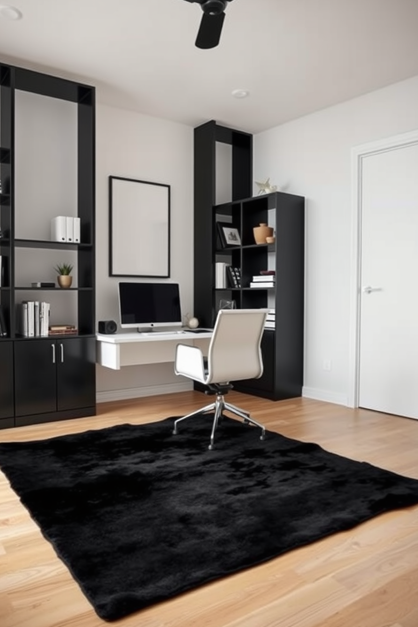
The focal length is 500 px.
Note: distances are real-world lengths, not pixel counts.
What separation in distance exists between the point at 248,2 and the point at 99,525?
9.86 feet

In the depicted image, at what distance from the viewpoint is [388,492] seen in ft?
8.12

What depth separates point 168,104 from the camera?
468 centimetres

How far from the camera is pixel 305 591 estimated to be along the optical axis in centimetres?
170

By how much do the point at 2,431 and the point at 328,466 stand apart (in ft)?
7.80

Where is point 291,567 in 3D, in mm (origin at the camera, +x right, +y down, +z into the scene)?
(306, 944, 1857)

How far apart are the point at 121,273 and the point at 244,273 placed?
1262 millimetres

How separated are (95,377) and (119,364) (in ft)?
1.75

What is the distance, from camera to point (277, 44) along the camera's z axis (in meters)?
3.50

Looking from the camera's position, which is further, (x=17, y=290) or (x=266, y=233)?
(x=266, y=233)

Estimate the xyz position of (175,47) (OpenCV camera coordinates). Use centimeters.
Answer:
(-24, -192, 353)

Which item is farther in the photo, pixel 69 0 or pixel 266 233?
pixel 266 233

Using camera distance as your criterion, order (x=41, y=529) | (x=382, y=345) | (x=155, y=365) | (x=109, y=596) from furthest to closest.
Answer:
(x=155, y=365) → (x=382, y=345) → (x=41, y=529) → (x=109, y=596)

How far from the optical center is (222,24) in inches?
111

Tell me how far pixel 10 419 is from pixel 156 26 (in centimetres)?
300

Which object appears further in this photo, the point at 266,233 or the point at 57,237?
the point at 266,233

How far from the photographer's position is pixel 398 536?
81.6 inches

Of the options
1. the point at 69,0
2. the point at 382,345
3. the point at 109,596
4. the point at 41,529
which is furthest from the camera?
the point at 382,345

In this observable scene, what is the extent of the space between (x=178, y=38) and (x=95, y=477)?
2.92 meters

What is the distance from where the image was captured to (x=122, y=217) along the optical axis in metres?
4.85

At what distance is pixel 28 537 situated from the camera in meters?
2.10

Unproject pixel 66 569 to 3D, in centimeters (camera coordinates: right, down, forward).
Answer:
(-53, 95, 185)

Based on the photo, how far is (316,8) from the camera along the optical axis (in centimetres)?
304
